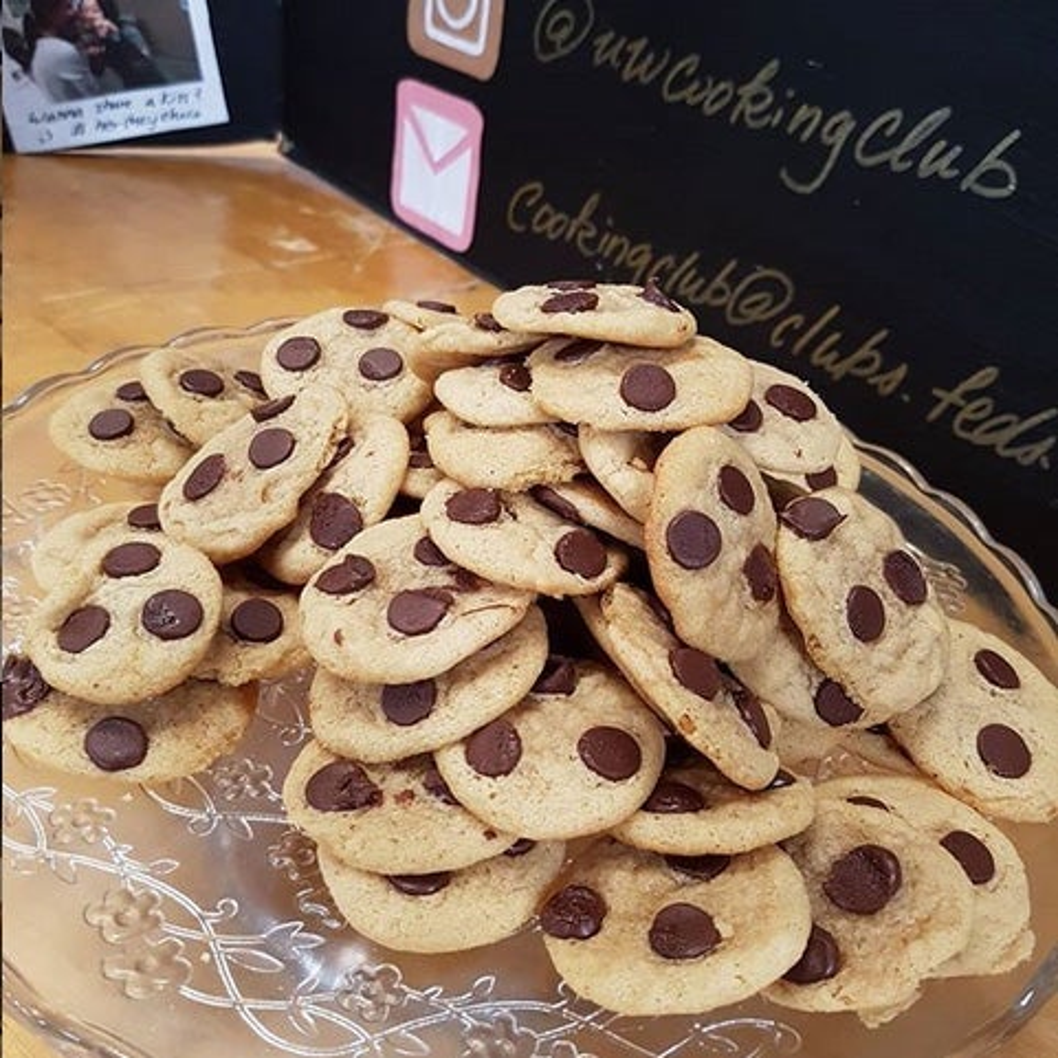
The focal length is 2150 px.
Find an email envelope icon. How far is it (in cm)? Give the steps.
Pixel: (436, 163)
Edges: (427, 84), (445, 245)
Size in pixels = sqrt((445 - 427)^2 + (245 - 84)^2) = 162 px
Real size ≈ 5.7 cm
Distance from the camera = focal length * real size / size in pixels = 2150 * 5.7 / 162 = 75.6 cm
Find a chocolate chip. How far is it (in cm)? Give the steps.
Pixel: (342, 788)
Edges: (306, 786), (381, 792)
Size in pixels = sqrt((381 - 306)^2 + (792 - 786)^2) = 75 px
Real size ≈ 1.7 cm
Distance from the camera = focal length * real size / size in pixels = 2150 * 1.7 / 75 = 48.7 cm
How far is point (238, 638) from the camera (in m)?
0.509
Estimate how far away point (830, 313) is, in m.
0.642
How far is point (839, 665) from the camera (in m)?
0.489
